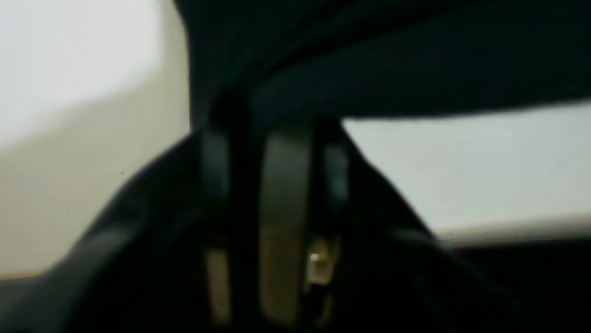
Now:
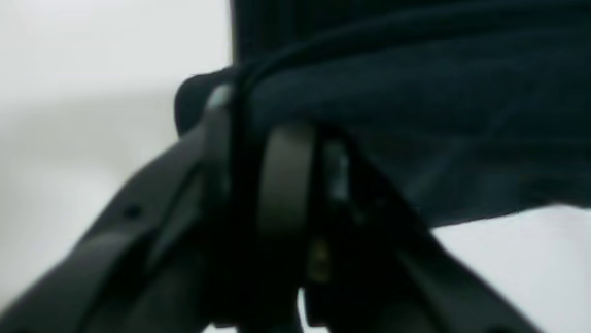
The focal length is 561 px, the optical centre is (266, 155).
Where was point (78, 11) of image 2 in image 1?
out of view
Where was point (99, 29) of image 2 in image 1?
out of view
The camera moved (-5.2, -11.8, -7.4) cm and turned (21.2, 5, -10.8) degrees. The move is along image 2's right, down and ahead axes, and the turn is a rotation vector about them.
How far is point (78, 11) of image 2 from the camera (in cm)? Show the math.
Match in image 1: out of view, so can't triangulate
Depth by eye ≈ 26.9 cm
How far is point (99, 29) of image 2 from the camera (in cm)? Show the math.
Match in image 1: out of view, so can't triangulate
Depth by eye ≈ 26.5 cm
